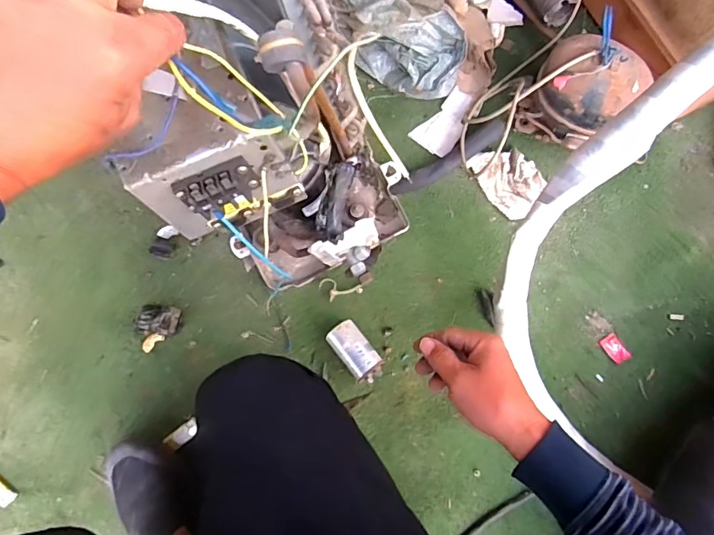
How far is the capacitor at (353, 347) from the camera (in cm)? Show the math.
Edge pixels: (332, 329), (373, 381)
True size ≈ 10.7 cm
Size in the image = √((373 - 332)² + (381 - 329)²) = 66 px
Focal length ≈ 470 px
Depth = focal length · true size / size in the image = 470 · 10.7 / 66 = 76.2 cm
